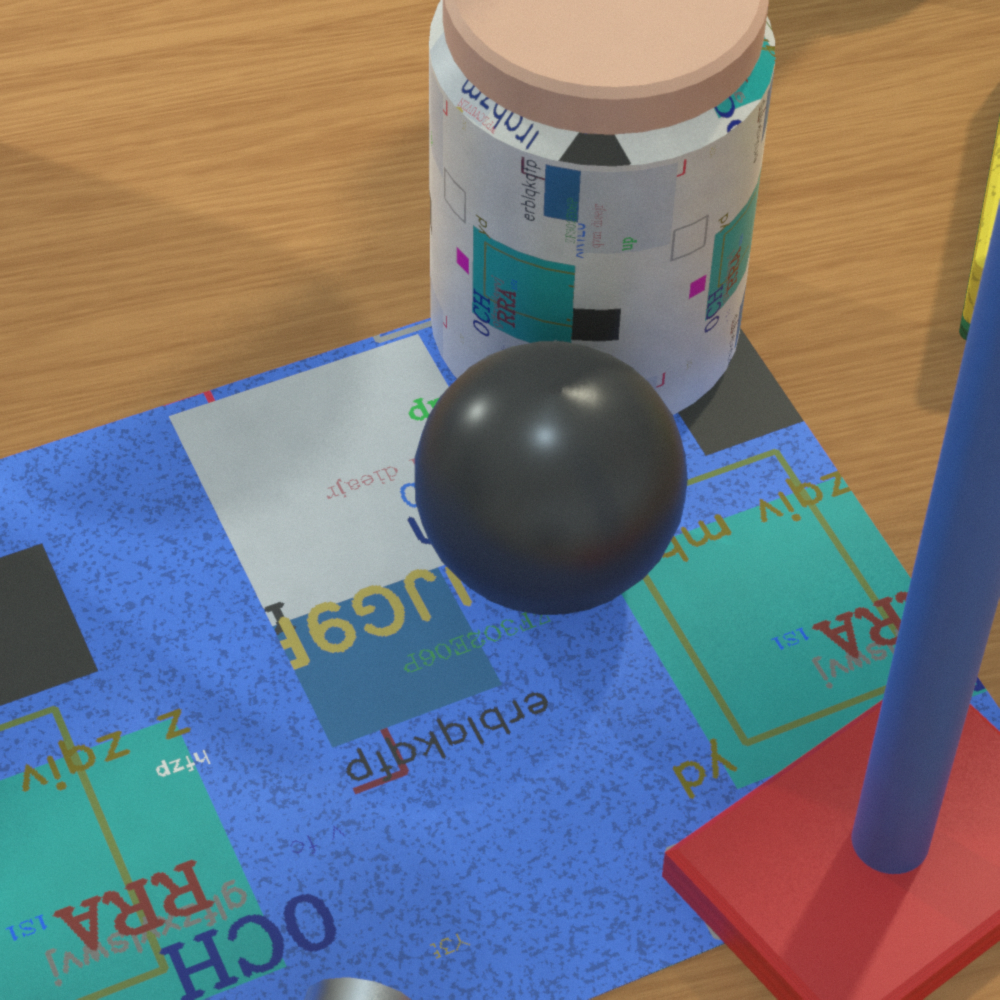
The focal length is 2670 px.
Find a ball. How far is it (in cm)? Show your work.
Position in the image: (550, 477)
Endpoints: (551, 341), (551, 614)
Span in the image = 614 - 341 = 273 px
Actual span ~ 6.5 cm
Depth = focal length * actual span / span in the image = 2670 * 6.5 / 273 = 63.6 cm
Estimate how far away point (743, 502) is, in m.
0.690
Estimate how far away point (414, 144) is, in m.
0.769
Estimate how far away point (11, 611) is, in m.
0.665
